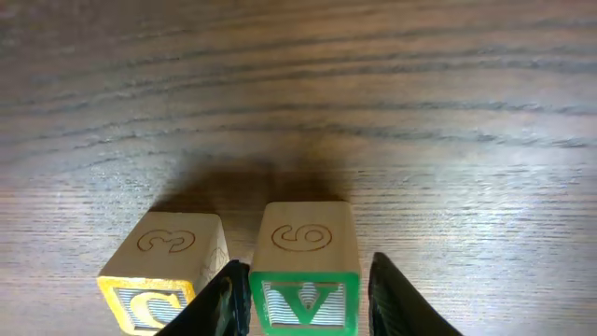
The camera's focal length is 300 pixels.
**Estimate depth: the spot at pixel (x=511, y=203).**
roughly 3.9 inches

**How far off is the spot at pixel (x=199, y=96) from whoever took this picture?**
roughly 3.4 inches

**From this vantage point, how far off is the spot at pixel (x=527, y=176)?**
roughly 3.6 inches

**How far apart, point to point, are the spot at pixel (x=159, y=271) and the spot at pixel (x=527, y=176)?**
roughly 4.5 inches

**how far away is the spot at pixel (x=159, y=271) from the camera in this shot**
roughly 3.5 inches

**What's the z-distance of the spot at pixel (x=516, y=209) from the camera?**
roughly 3.9 inches

